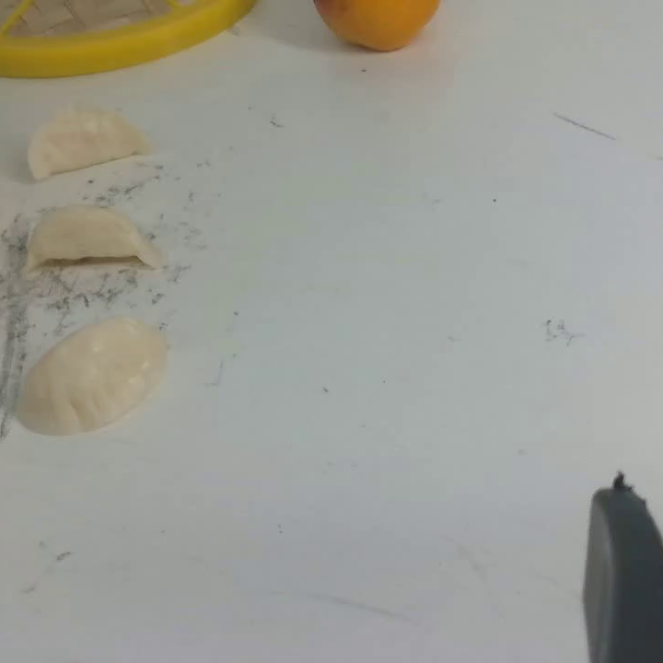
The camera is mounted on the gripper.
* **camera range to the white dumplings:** 292mm
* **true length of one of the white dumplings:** 56mm
